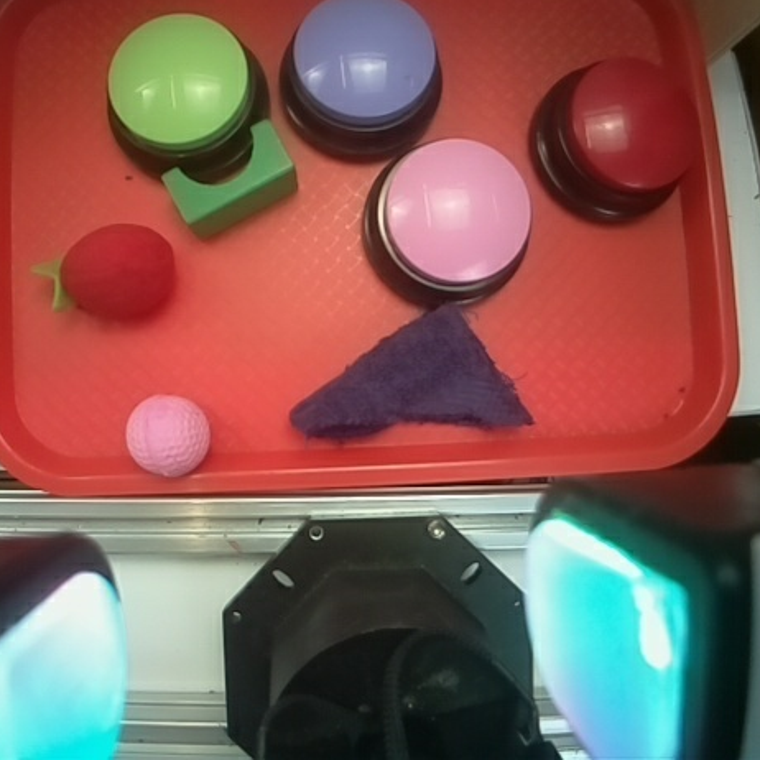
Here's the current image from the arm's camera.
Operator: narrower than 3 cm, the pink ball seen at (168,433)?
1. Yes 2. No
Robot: 2
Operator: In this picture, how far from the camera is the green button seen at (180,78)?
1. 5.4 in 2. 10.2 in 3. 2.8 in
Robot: 2
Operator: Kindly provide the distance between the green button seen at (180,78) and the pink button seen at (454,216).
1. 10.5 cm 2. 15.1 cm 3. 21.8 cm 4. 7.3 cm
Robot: 2
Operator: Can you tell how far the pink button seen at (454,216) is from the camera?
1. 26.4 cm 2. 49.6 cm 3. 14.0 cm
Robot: 1
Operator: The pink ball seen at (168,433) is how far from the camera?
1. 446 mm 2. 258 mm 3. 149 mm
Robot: 2
